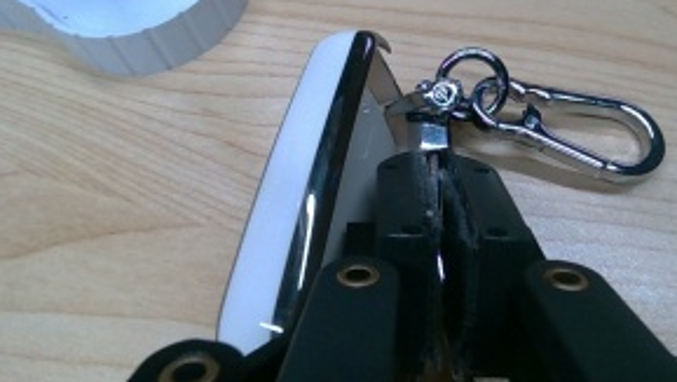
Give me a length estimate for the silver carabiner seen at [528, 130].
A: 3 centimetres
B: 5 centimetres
B

